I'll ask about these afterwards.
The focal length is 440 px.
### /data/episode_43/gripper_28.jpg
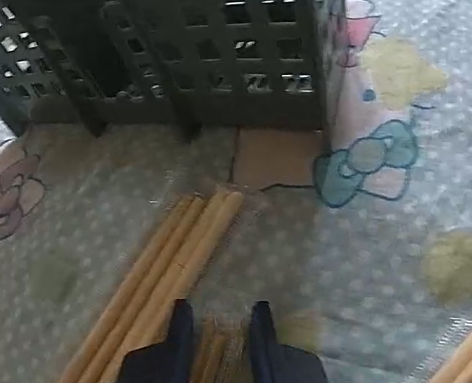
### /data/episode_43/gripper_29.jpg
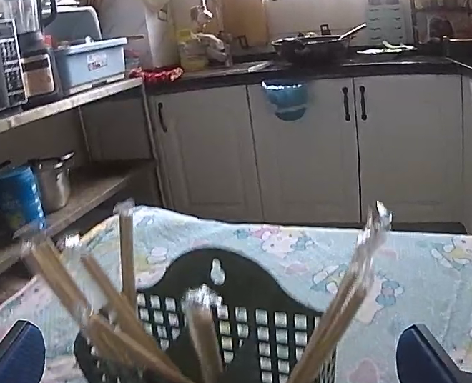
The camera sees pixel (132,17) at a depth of 1.937 m.
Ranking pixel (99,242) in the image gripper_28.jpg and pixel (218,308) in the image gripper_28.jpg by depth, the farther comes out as pixel (99,242) in the image gripper_28.jpg.
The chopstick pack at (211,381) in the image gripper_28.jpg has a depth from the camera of 0.117 m.
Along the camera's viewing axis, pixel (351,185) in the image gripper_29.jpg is 1.676 m out.
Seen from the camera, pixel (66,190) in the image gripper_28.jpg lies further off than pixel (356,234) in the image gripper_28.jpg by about 0.044 m.
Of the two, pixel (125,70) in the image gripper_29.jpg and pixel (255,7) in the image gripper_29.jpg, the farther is pixel (255,7) in the image gripper_29.jpg.
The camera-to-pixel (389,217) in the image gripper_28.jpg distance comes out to 0.132 m.
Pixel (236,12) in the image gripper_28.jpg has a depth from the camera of 0.123 m.
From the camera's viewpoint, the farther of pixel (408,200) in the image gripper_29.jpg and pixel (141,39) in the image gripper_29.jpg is pixel (141,39) in the image gripper_29.jpg.
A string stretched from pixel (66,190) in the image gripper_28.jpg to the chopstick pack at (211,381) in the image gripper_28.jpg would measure 0.103 m.
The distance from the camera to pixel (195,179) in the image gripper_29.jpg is 1.868 m.
